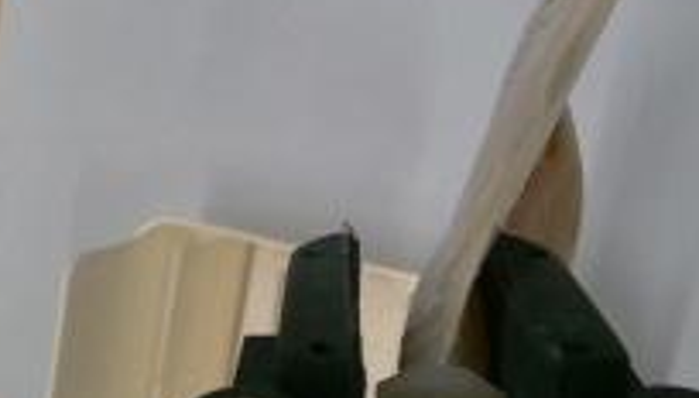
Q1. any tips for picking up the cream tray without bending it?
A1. grip the rim gently

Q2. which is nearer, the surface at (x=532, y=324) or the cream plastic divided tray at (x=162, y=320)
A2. The surface at (x=532, y=324)

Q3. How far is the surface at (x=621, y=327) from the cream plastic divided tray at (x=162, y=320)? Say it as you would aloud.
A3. Twenty-one centimetres

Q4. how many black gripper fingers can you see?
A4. there are two black gripper fingers.

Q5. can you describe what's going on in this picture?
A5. a black two-fingered gripper reaches in from the bottom over a plain, pale surface. there's a cream container with ridged sides on the left, and a long, pale wooden-looking piece slants up to the right with a browner rounded piece behind it.

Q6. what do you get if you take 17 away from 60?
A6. 60 minus 17 is 43.

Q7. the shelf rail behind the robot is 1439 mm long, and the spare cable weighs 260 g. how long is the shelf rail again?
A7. the shelf rail is 1439 mm long.

